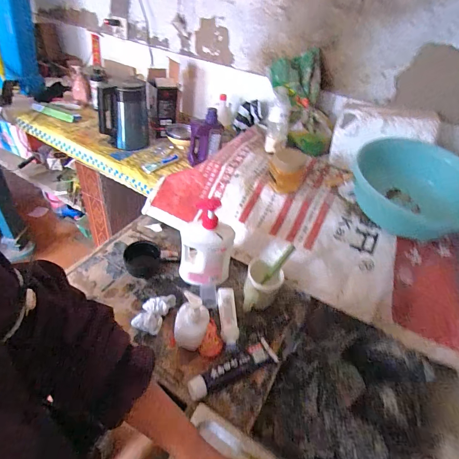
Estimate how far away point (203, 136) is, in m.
1.01
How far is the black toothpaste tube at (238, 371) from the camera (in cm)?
59.1
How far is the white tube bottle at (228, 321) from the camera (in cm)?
66.7
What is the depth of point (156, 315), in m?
0.65
